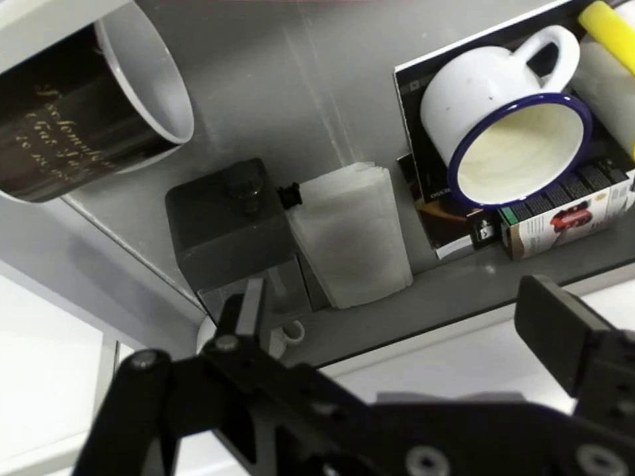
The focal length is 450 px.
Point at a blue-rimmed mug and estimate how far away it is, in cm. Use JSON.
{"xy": [538, 118], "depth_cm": 31.6}
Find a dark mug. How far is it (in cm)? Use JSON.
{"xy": [83, 114], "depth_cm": 22.2}
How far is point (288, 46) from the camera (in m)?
0.300
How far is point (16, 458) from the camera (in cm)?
40.5
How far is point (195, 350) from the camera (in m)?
0.502
